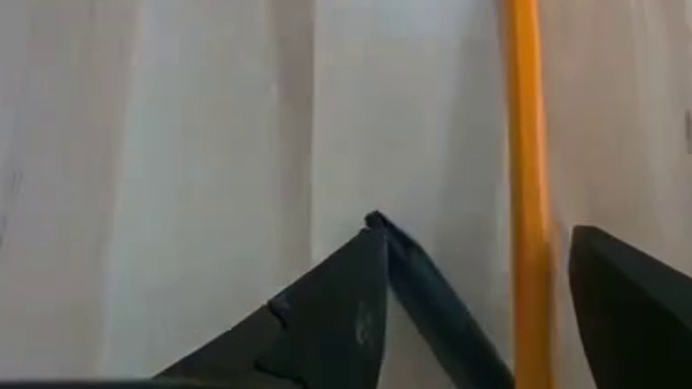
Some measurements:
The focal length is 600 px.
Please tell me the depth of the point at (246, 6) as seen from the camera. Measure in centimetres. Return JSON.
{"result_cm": 15.6}
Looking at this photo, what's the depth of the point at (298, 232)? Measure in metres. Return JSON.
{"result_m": 0.137}
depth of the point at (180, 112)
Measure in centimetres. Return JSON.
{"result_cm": 15.4}
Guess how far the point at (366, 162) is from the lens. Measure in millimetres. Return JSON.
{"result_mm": 137}
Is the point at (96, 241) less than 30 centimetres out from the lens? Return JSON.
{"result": true}
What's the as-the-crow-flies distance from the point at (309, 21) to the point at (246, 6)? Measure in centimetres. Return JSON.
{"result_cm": 1.8}
